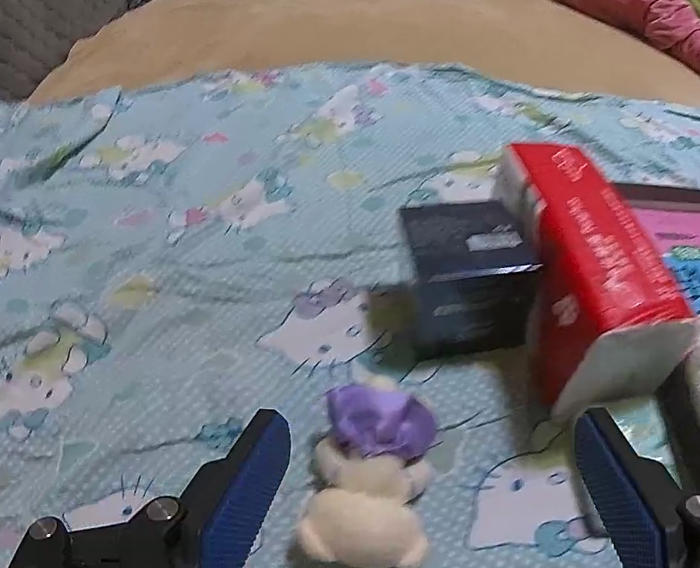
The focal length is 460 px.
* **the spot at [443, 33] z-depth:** 69.6 cm
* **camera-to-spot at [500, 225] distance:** 27.5 cm
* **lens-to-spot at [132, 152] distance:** 44.6 cm
